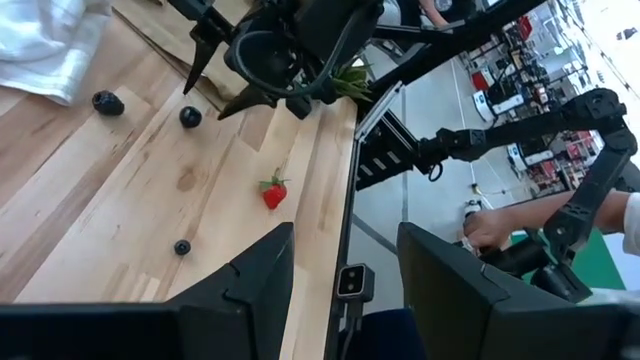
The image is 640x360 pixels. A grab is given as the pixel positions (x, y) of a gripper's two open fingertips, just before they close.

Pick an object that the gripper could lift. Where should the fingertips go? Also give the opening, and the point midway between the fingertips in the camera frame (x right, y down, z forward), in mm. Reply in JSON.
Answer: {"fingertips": [[260, 176], [280, 212]], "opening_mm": 57, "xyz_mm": [-71, 16, 446]}

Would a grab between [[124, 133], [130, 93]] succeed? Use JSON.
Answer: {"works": false, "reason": "slips"}

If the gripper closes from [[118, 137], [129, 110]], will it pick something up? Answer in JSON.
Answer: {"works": false, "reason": "slips"}

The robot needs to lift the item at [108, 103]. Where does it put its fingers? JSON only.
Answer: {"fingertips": [[99, 128], [111, 87]]}

